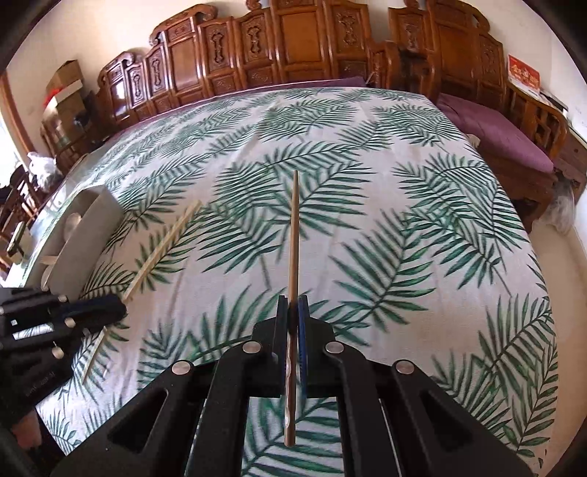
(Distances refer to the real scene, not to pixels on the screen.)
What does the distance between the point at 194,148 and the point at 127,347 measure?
31.9cm

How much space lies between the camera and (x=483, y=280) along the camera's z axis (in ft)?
0.439

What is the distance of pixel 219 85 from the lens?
0.991m

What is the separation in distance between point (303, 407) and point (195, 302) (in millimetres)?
111

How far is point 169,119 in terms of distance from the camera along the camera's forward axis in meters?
0.520

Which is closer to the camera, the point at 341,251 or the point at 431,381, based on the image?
the point at 431,381

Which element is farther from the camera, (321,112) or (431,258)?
(321,112)

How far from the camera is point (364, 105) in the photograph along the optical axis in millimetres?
353

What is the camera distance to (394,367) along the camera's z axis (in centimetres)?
6.7

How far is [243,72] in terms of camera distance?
927mm

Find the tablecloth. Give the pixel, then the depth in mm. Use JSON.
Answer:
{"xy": [367, 239], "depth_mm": 175}

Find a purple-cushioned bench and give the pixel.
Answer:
(499, 136)

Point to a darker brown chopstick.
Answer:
(294, 228)

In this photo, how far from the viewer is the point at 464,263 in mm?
146

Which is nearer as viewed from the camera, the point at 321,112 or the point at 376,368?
the point at 376,368

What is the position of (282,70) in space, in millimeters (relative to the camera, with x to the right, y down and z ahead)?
(-49, -908, 897)

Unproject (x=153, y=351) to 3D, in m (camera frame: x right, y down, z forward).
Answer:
(-0.109, 0.082, 0.140)

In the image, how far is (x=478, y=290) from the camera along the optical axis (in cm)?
13.1

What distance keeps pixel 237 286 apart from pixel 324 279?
2.56 inches

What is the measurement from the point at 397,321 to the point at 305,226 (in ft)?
0.350
